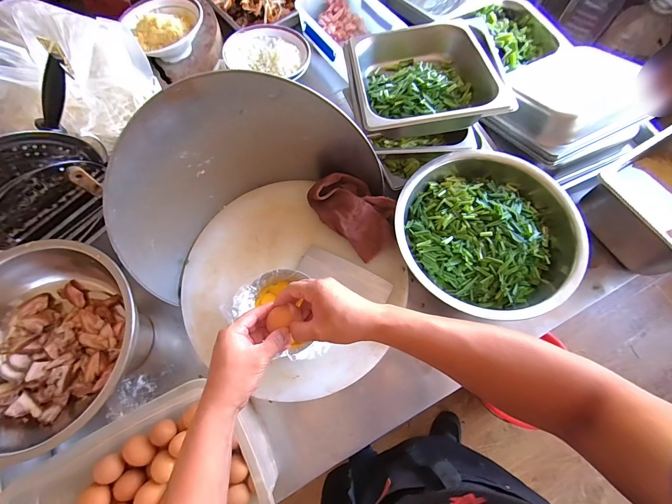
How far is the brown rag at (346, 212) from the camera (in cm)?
66.9
